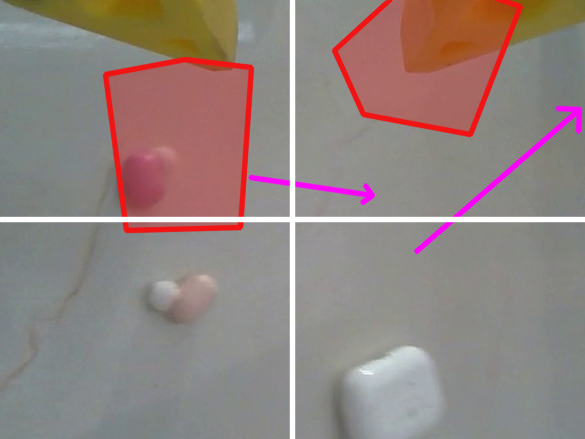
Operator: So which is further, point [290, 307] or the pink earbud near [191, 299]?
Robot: That's point [290, 307].
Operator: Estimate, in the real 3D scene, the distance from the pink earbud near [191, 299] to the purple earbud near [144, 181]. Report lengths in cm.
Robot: Roughly 5.1 cm in a straight line.
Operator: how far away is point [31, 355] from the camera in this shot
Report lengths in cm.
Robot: It's about 17.2 cm away.
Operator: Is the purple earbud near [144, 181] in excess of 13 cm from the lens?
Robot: yes
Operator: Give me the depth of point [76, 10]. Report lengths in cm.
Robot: Around 6.9 cm.
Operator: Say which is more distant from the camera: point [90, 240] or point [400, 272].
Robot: point [400, 272]
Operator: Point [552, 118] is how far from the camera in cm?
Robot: About 40.0 cm.
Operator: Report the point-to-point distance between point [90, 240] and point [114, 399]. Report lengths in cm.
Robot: The distance is about 6.1 cm.
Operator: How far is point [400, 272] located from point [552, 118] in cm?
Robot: About 24.4 cm apart.
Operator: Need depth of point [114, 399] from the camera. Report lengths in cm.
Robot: Somewhere near 18.3 cm.
